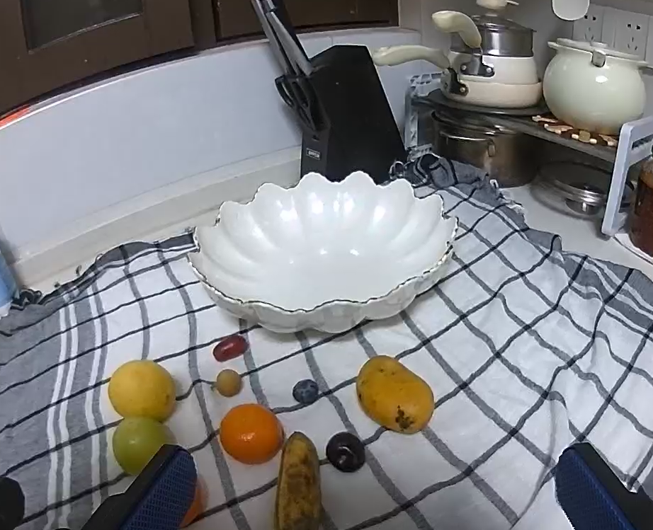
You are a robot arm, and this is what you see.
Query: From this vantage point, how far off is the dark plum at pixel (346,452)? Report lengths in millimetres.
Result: 281 mm.
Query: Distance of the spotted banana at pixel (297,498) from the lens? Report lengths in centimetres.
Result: 24.9 cm.
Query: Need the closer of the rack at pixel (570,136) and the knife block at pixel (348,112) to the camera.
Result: The rack.
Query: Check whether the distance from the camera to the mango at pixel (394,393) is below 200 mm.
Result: No.
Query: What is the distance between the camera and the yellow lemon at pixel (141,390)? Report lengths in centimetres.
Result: 31.7 cm.
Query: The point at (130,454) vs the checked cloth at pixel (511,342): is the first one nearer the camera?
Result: Yes.
